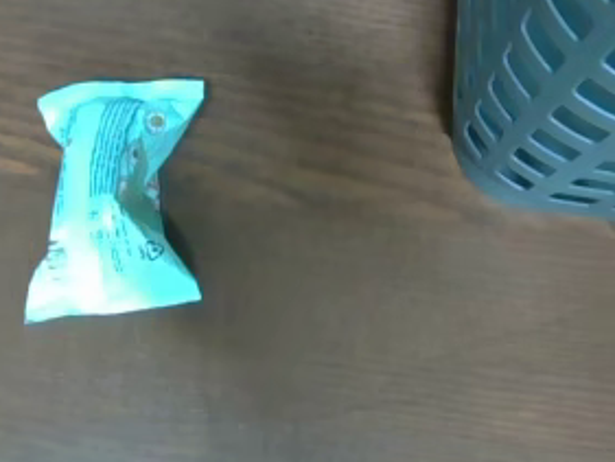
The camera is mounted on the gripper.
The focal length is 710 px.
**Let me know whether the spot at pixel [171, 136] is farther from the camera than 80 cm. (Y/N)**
N

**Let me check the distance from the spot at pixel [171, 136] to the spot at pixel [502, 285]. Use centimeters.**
18.6

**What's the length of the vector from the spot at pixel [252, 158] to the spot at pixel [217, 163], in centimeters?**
1.9

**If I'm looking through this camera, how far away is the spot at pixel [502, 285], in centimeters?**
37.9

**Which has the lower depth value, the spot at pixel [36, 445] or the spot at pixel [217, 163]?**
spot at pixel [36, 445]

